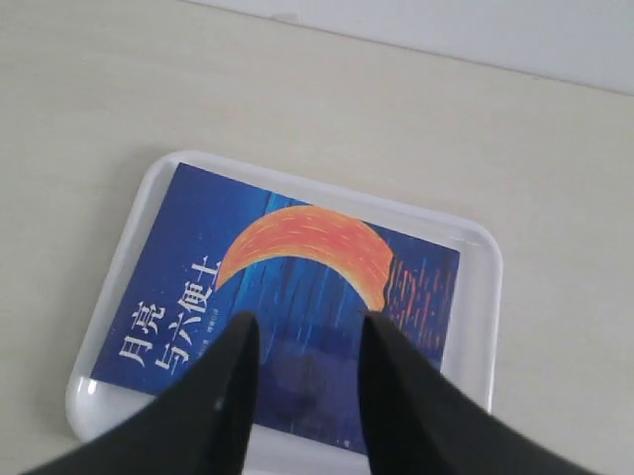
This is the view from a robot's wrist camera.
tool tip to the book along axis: 0.20 meters
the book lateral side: left
